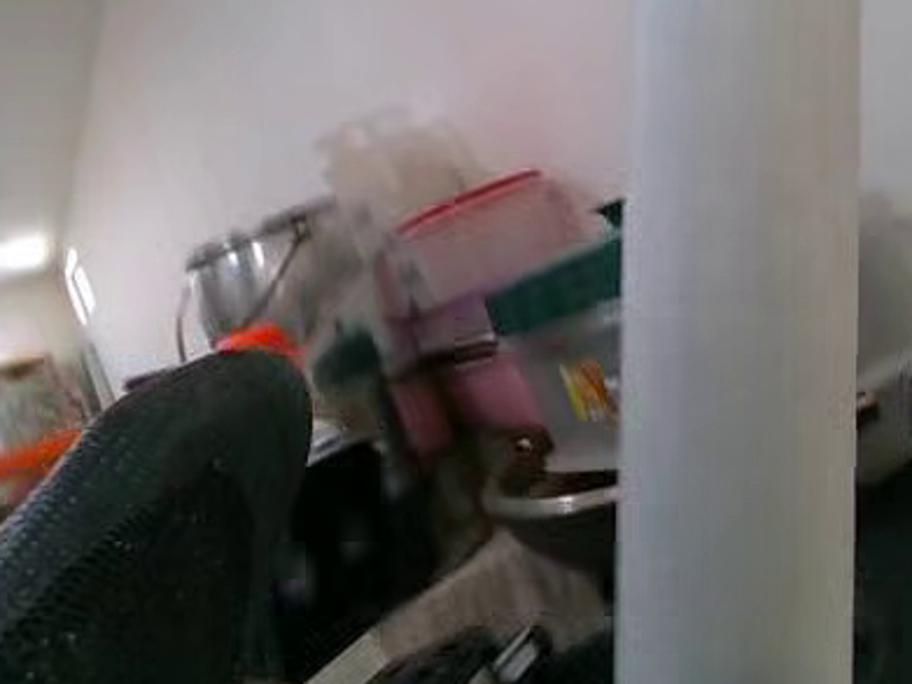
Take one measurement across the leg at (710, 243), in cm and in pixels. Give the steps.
Actual span ≈ 2.2 cm
Edge pixels: (623, 242), (857, 246)
Span in the image = sqrt((857 - 623)^2 + (246 - 242)^2) = 234 px
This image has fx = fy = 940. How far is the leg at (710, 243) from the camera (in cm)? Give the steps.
Distance = focal length * actual span / span in the image = 940 * 2.2 / 234 = 8.8 cm
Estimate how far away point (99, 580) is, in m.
0.06
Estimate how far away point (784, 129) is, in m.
0.08
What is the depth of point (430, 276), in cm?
90.5
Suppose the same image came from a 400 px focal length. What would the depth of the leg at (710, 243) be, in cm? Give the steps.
Distance = focal length * actual span / span in the image = 400 * 2.2 / 234 = 3.8 cm
